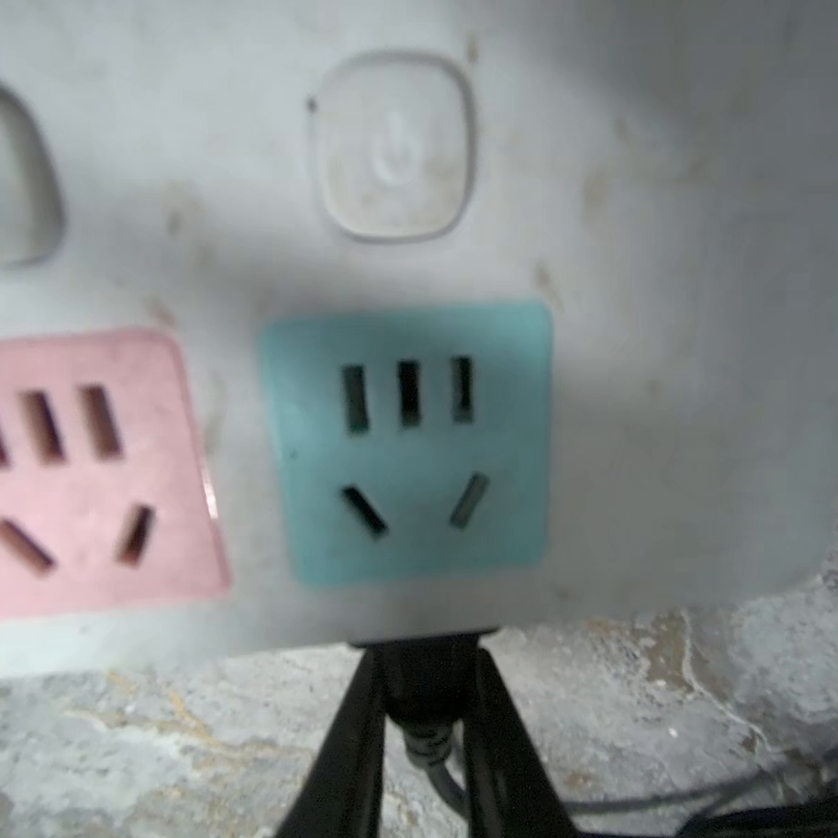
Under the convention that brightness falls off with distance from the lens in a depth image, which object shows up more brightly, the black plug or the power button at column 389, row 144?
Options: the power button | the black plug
the power button
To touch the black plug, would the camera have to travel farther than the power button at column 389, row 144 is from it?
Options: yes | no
yes
